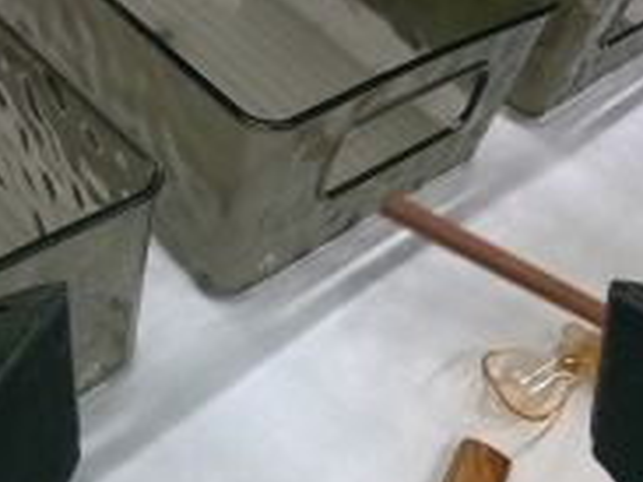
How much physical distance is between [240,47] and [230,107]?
0.159 metres

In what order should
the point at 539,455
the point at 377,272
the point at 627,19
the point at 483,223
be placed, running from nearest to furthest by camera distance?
the point at 539,455 → the point at 377,272 → the point at 483,223 → the point at 627,19

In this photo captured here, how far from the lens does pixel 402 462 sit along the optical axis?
0.752 feet

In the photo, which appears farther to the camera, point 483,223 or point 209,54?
point 209,54

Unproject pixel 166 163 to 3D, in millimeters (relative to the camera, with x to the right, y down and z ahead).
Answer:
(-48, -24, 237)

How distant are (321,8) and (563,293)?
0.608ft

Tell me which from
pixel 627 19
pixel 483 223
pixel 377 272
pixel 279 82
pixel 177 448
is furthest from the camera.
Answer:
pixel 627 19

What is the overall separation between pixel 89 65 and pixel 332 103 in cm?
8.6

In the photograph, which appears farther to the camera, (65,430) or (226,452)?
(226,452)

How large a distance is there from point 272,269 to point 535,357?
0.098 m

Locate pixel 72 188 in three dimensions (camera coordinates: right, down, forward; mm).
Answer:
(-71, -15, 214)

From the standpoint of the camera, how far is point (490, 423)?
0.810 ft

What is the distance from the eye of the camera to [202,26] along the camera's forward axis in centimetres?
35.4

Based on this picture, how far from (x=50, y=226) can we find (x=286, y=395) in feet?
0.298

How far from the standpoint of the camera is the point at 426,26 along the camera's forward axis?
0.331 meters

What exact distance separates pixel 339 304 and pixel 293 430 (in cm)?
5.3

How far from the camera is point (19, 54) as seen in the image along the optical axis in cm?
20.2

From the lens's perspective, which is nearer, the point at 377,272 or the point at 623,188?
the point at 377,272

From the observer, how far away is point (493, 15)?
0.304 meters

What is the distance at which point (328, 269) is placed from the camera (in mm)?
275

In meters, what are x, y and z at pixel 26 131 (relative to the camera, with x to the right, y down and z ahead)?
(-0.087, -0.032, 0.221)

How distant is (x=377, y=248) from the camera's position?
0.288 metres

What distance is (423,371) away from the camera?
25.5cm
